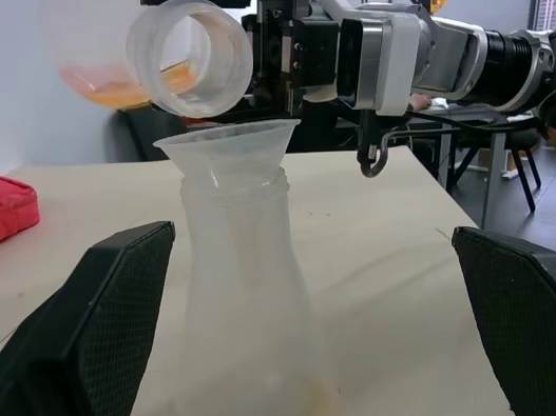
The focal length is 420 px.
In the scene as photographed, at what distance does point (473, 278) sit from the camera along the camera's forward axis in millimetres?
91

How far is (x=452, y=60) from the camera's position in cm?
27.5

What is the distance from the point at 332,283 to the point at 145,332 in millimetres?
270

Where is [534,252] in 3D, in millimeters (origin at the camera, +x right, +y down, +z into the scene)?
(47, 8, 73)

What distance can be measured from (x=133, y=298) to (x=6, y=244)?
48.0 cm

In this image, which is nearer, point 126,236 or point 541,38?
point 126,236

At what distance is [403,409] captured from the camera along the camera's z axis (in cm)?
21.2

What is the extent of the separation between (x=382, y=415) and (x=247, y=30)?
0.699 ft

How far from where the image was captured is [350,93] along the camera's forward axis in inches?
9.21

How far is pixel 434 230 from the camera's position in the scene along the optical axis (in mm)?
442

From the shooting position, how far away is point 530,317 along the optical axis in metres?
0.07

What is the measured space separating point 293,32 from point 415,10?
3.94 inches

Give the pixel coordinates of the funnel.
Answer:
(229,146)

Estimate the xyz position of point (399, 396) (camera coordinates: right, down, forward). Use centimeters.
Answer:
(6.6, 10.3, 22.0)

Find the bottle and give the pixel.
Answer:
[249, 315]

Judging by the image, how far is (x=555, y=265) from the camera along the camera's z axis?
69mm

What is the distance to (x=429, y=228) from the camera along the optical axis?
44.8cm

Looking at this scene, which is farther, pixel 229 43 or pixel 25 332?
pixel 229 43

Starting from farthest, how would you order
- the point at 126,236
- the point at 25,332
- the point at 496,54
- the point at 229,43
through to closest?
the point at 496,54
the point at 229,43
the point at 126,236
the point at 25,332
